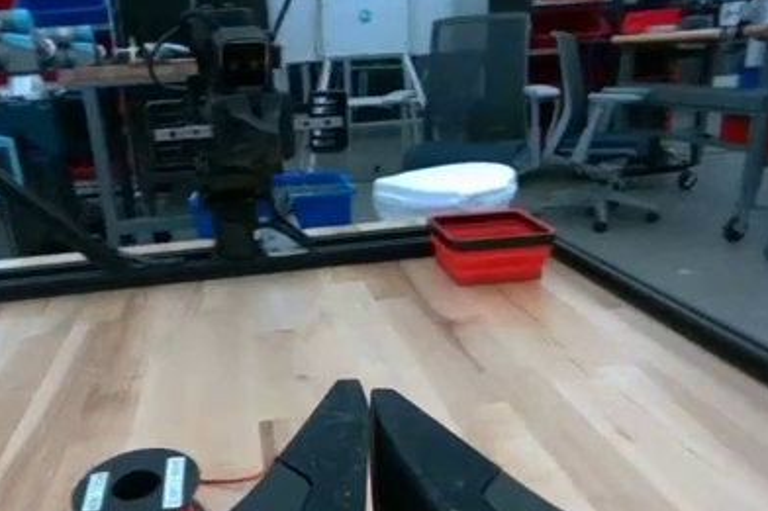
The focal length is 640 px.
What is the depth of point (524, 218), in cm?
72.9
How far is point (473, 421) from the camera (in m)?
0.433
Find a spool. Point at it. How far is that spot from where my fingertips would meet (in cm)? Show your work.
Where the fingertips would meet: pixel (370, 411), depth ≈ 10.9 cm
Spool: pixel (134, 506), depth ≈ 31.9 cm
Forward = object depth - fingertip depth = 31.9 - 10.9 = 21.0 cm
Right of the fingertips ≈ -9.9 cm
Down from the fingertips ≈ 8.4 cm
Straight-line distance = sqrt(forward^2 + right^2 + down^2) = sqrt(21.0^2 + (-9.9)^2 + 8.4^2) = 24.7 cm
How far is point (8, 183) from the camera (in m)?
0.692
